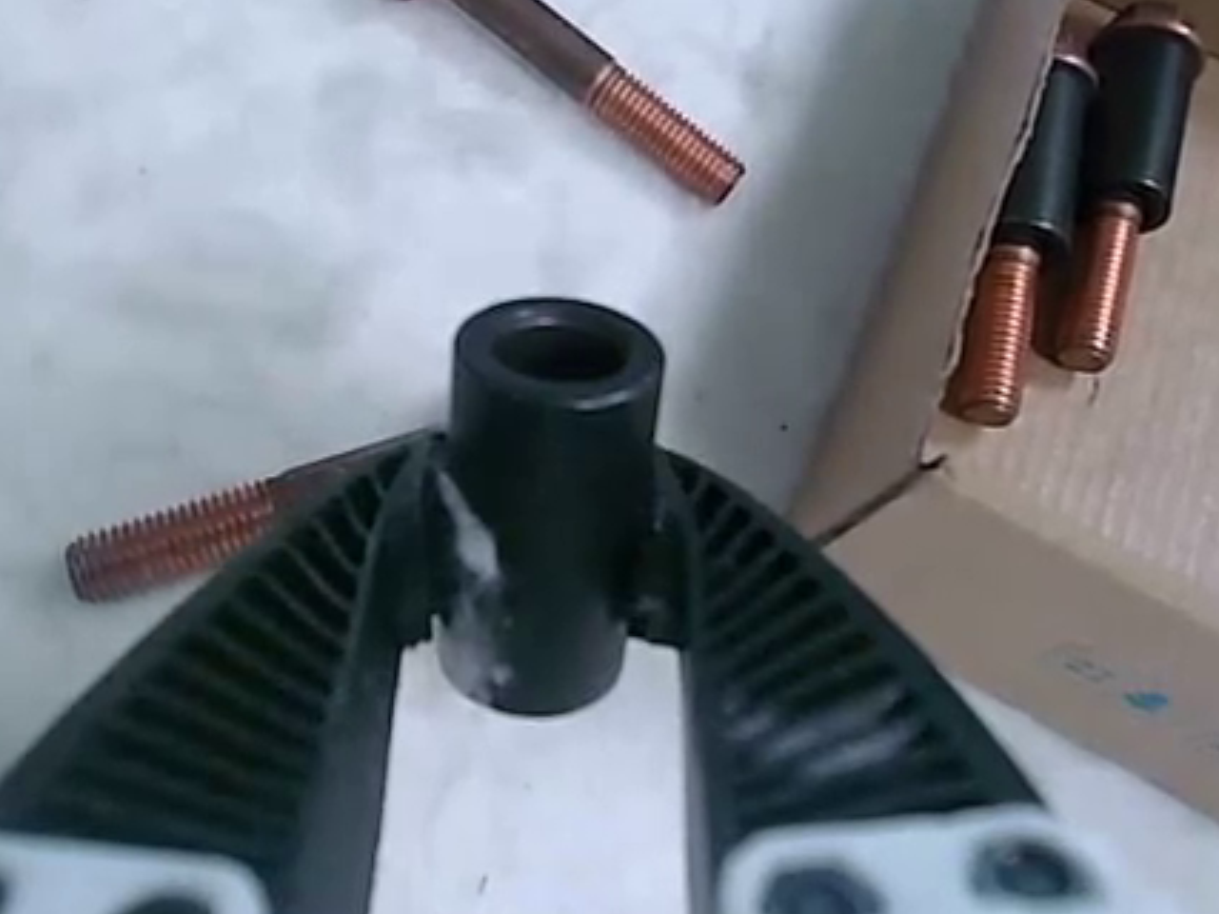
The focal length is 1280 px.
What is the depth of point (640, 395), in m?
0.118
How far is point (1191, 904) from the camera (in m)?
0.186
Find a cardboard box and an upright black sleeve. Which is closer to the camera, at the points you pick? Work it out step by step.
Cardboard box: pixel (932, 267), depth ≈ 19.4 cm
Upright black sleeve: pixel (543, 592), depth ≈ 12.2 cm
Comparison: 12.2 < 19.4
Closer to the camera: upright black sleeve
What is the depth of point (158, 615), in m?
0.174
